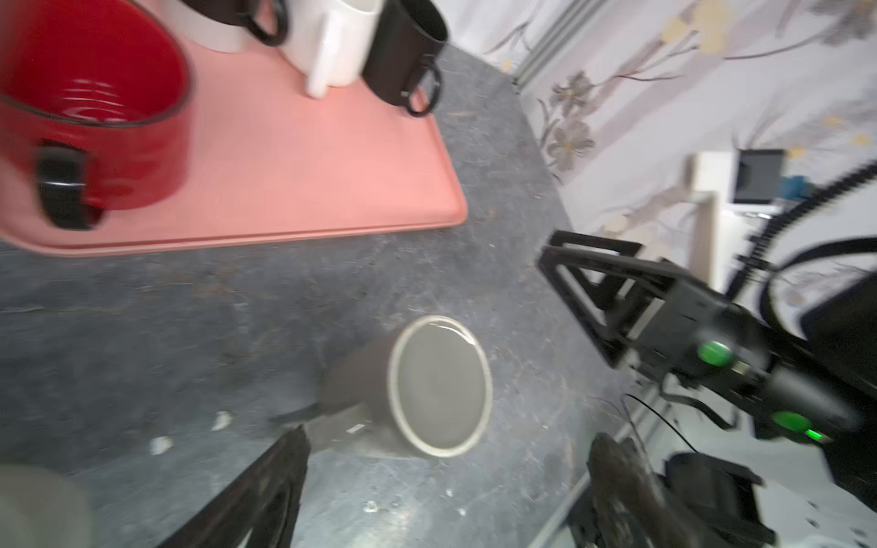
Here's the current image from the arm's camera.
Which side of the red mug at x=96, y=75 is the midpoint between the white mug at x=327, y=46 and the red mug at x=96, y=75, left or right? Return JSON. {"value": "right"}
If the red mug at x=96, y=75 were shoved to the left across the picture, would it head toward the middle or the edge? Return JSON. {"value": "the edge"}
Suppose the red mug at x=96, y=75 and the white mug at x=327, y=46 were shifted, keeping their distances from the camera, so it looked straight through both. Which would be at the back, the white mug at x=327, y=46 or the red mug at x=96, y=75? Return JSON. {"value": "the white mug"}
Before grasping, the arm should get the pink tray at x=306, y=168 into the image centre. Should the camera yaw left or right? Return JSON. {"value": "left"}
